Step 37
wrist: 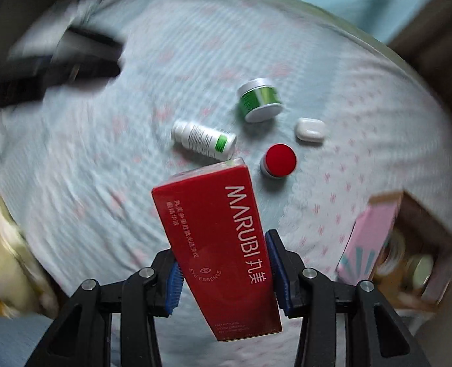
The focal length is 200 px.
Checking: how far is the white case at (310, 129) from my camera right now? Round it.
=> 14 in.
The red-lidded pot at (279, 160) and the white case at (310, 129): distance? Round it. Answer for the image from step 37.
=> 4 in.
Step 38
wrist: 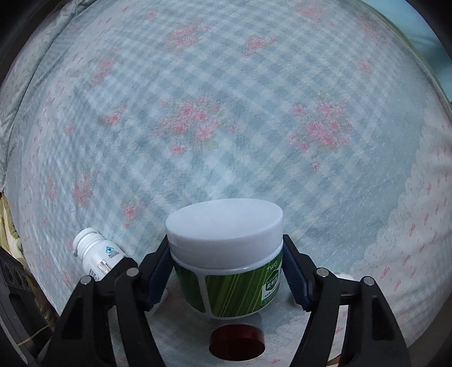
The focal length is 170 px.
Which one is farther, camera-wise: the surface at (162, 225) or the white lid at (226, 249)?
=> The surface at (162, 225).
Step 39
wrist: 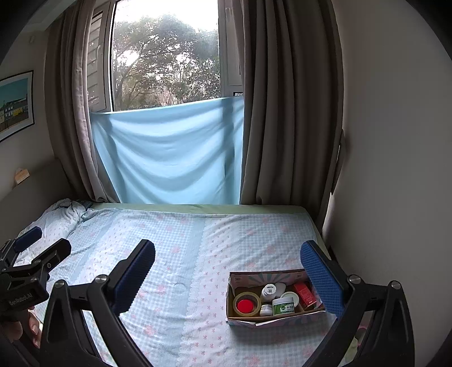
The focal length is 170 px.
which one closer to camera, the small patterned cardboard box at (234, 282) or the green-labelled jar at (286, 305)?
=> The green-labelled jar.
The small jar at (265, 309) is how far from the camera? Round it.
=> 19 in.
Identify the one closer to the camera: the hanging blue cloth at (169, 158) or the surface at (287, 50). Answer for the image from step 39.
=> The surface at (287, 50).
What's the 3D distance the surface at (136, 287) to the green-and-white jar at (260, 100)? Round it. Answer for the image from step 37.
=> 13 in.
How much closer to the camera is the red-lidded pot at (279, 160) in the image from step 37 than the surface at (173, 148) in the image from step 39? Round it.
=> 34 in.
